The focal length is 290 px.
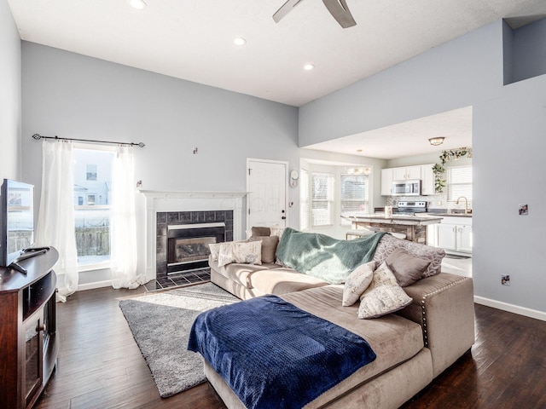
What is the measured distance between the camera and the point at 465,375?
2072mm

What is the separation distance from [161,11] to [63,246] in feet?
10.3

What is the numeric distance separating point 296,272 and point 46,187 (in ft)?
11.1

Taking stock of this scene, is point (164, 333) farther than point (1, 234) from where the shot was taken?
Yes

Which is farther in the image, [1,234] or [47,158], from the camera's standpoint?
[47,158]

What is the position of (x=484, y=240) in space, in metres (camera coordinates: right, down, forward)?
(2.54, 0.44, 3.44)

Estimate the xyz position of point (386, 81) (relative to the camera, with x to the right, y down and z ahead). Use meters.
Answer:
(1.75, -1.89, 4.39)

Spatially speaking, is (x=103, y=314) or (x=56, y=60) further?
(x=56, y=60)

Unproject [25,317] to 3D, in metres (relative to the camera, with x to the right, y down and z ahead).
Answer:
(-1.39, 0.64, 1.61)

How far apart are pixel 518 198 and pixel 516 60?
175 centimetres

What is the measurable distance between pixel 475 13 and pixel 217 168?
13.5ft

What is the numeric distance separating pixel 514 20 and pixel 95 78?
541cm

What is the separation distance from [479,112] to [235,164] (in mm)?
3785

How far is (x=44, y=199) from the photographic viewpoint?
3678 millimetres

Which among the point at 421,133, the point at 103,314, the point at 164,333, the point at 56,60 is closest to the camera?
the point at 164,333

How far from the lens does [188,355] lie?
2318 mm

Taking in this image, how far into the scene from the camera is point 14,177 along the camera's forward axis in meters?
3.25

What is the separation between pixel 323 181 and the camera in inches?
309

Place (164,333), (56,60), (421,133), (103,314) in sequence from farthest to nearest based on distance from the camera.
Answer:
1. (421,133)
2. (56,60)
3. (103,314)
4. (164,333)

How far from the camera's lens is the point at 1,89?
2.64 metres

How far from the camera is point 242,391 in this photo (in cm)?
136

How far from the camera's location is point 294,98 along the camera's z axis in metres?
5.73

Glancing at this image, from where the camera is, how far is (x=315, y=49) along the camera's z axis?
3.86 meters
